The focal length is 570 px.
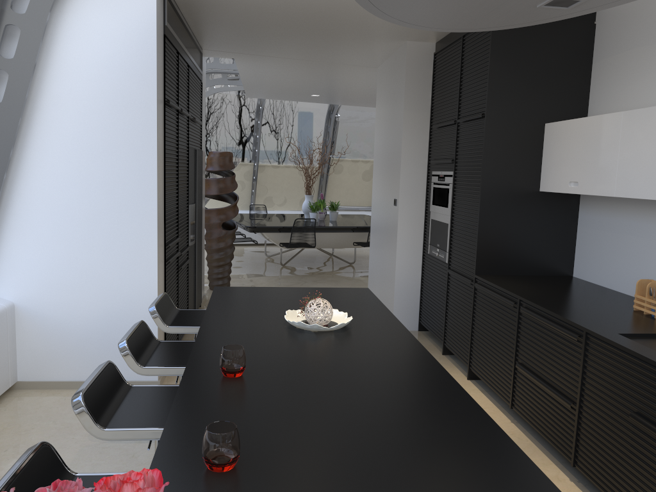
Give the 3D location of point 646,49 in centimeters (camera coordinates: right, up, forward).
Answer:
(209, 129, 373)

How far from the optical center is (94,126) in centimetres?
387

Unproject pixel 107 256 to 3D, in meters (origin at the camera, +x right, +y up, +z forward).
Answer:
(-1.55, -0.07, 4.00)

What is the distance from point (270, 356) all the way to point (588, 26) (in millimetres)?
3619

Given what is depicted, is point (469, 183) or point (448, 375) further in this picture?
point (469, 183)

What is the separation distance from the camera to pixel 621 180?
3423 mm

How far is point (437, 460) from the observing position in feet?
4.97

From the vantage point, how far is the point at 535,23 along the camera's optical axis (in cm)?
121

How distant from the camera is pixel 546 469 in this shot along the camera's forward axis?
10.5 ft

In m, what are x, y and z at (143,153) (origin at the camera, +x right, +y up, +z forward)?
(-1.28, 0.64, 3.93)

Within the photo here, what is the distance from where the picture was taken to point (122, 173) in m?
3.93

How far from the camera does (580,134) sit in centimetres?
387

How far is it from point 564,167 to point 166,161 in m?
2.90

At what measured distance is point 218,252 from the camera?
24.3 ft

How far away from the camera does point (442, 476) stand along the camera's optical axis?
56.7 inches

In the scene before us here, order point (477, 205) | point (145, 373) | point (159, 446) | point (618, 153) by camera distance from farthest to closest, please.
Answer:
point (477, 205) > point (618, 153) > point (145, 373) > point (159, 446)

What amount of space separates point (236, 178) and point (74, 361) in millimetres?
8276

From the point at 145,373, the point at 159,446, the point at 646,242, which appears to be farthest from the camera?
the point at 646,242

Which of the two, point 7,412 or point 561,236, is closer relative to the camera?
point 7,412

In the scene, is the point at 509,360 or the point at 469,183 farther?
the point at 469,183

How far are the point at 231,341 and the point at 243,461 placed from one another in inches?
41.3

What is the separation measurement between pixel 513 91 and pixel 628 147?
3.76 feet

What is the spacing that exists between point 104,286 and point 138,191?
72 cm
